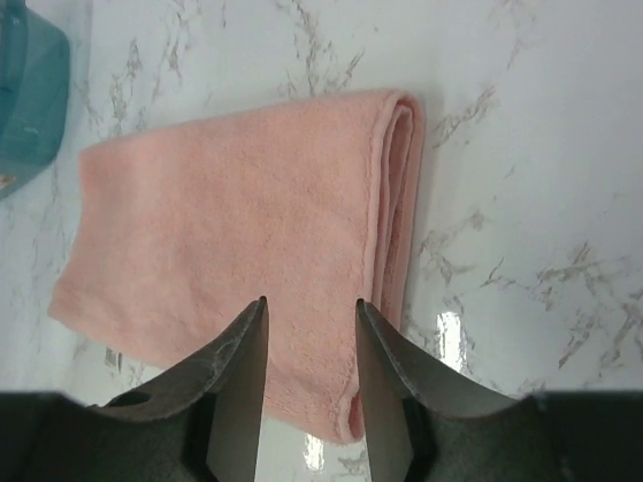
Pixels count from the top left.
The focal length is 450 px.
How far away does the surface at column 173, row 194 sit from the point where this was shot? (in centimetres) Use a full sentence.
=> From the look of it, the surface at column 173, row 194 is 35.0 cm from the camera.
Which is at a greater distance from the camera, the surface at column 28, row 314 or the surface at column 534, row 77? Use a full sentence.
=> Between the surface at column 28, row 314 and the surface at column 534, row 77, the one lying at greater depth is the surface at column 28, row 314.
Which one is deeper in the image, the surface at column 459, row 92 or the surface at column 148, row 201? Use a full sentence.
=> Comparing the surface at column 148, row 201 with the surface at column 459, row 92, the object at greater depth is the surface at column 148, row 201.
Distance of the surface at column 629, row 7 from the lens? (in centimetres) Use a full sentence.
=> Seen from the camera, the surface at column 629, row 7 lies at a depth of 19.4 cm.
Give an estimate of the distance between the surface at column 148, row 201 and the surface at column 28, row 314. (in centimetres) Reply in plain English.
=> Straight-line distance, the surface at column 148, row 201 to the surface at column 28, row 314: 32.1 cm.
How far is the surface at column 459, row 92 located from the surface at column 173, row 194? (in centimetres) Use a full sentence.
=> The Euclidean distance from the surface at column 459, row 92 to the surface at column 173, row 194 measures 22.3 cm.
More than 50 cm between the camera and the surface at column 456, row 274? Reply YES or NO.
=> NO
